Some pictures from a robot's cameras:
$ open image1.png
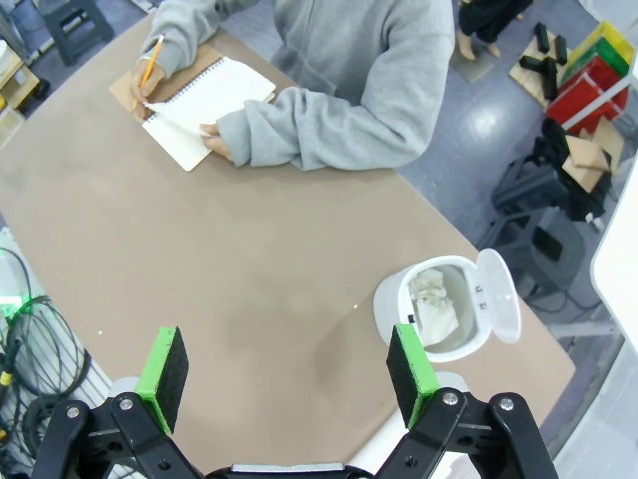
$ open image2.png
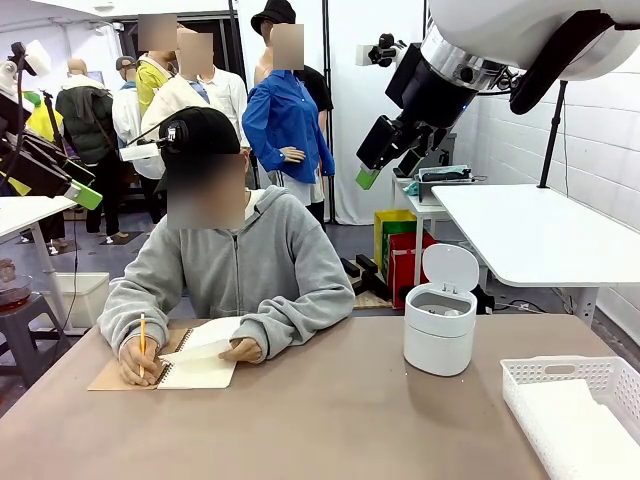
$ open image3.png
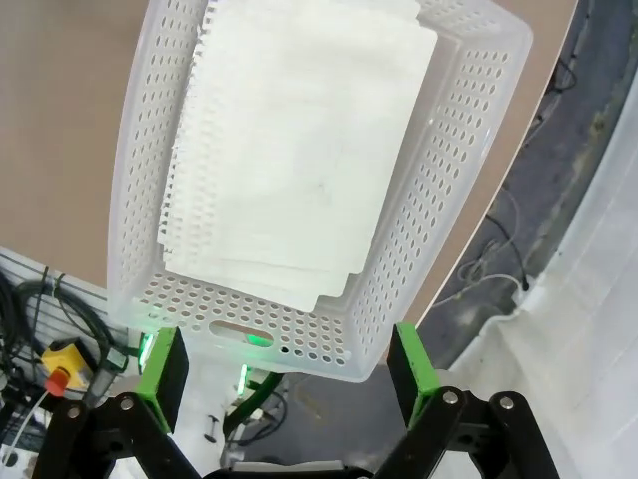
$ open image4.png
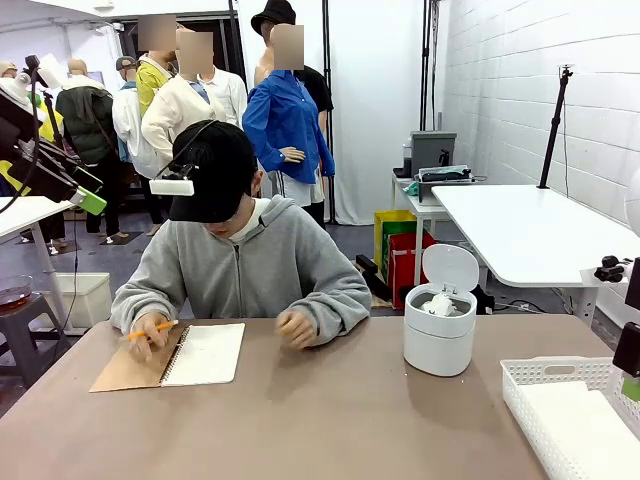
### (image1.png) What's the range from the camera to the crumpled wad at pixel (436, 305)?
461 mm

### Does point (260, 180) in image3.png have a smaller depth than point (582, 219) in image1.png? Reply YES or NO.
YES

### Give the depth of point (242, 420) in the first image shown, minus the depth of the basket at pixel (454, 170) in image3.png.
291 mm

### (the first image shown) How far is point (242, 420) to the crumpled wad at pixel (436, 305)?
338 mm

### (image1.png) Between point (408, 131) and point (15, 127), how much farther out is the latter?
818 mm

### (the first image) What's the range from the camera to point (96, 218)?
549 mm

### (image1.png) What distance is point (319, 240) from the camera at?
578 mm

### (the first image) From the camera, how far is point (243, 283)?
552 mm

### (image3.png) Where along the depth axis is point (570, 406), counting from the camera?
836 mm

